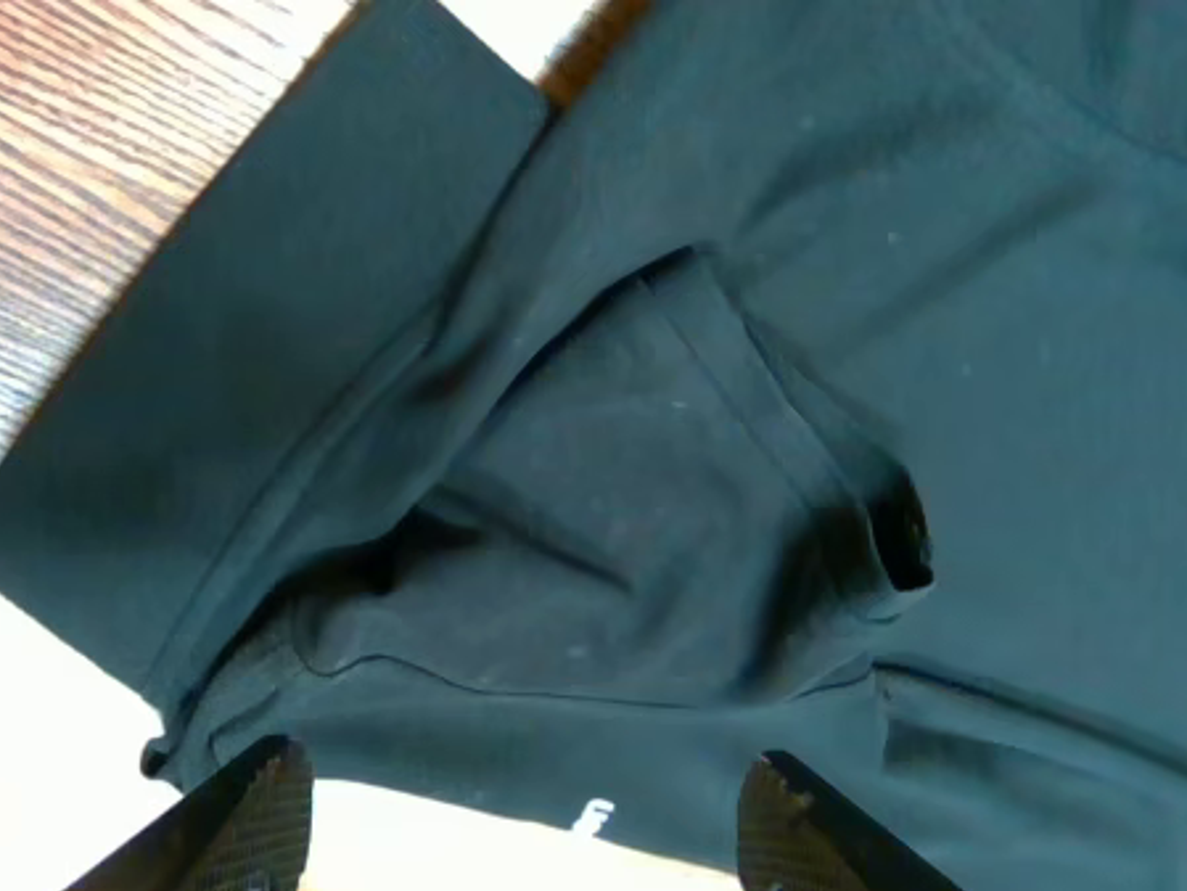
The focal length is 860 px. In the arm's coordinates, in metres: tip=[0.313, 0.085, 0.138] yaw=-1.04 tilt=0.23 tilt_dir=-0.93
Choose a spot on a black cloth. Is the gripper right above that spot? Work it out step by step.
Black cloth: at (456, 501)
Spot straight below the gripper: (403, 378)
Error right in the picture ≈ 0.014 m
Error up in the picture ≈ -0.038 m
Picture right, in the arm's axes = (cos(yaw), sin(yaw)) = (cos(-1.04), sin(-1.04)) = (0.506, -0.862)
Picture up, in the arm's axes = (-sin(yaw), cos(yaw)) = (0.862, 0.506)
Move = error right × picture right + error up × picture up = 0.014 × (0.506, -0.862) + (-0.038) × (0.862, 0.506) = (-0.026, -0.031) m
New position = tip + move = (0.313, 0.085) + (-0.026, -0.031) = (0.287, 0.054) m
Length of the move = √((-0.026)² + (-0.031)²) = 0.040 m
Lined up (within 0.02 m)? 0.040 ≥ 0.02, so no
